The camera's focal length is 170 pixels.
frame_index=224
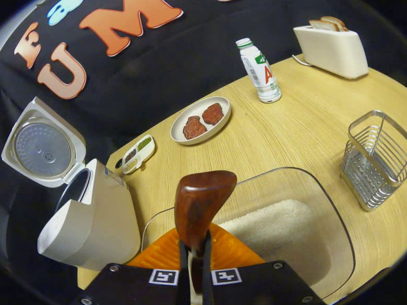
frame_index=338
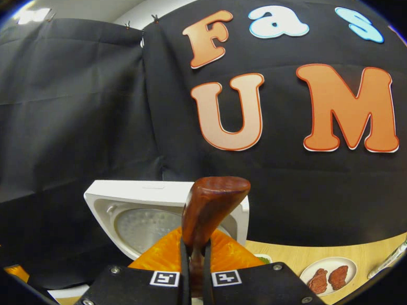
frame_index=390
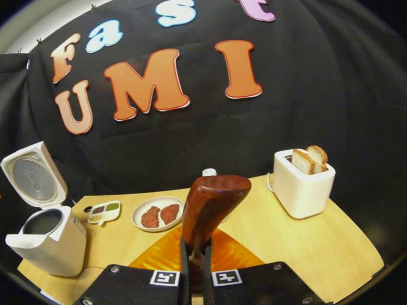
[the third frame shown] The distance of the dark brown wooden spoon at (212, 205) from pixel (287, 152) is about 19 inches.
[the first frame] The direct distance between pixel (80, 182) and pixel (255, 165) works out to 17 inches.
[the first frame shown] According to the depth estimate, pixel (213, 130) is 16 inches from the camera.
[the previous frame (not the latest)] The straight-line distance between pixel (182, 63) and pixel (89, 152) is 25 inches.
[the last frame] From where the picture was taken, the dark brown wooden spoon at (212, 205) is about 3 inches away.
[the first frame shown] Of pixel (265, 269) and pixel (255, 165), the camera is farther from pixel (255, 165).
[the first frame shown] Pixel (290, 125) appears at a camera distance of 12 inches.
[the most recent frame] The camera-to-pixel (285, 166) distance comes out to 17 inches.
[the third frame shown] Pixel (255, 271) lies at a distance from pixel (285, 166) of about 16 inches.
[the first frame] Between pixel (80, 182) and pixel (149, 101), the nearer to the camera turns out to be pixel (80, 182).
